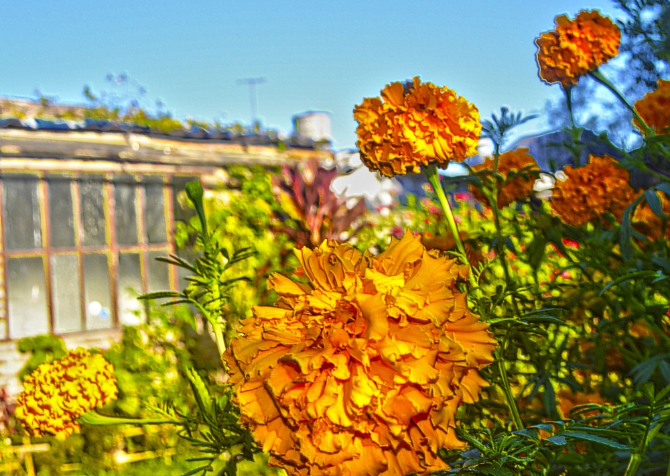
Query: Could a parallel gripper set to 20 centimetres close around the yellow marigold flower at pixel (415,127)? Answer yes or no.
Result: yes
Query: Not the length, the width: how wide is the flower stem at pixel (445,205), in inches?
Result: 0.2
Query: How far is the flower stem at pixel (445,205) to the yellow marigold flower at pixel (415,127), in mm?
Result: 52
